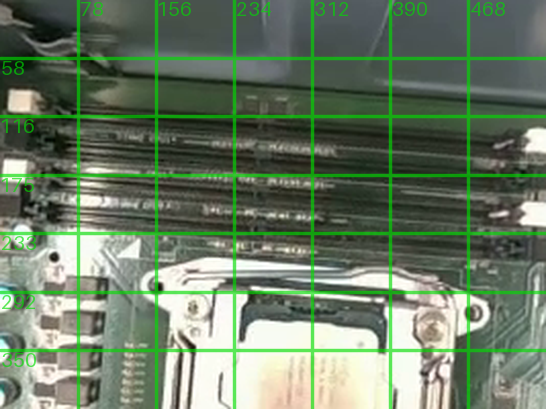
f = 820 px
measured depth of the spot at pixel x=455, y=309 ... 237 millimeters
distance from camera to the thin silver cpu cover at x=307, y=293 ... 238 millimeters
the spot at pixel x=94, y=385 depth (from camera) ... 238 millimeters
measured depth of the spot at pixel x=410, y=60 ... 217 millimeters
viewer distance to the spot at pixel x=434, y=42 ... 201 millimeters
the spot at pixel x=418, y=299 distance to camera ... 237 millimeters
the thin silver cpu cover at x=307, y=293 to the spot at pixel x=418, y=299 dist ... 32 millimeters
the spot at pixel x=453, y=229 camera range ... 241 millimeters
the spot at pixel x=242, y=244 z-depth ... 242 millimeters
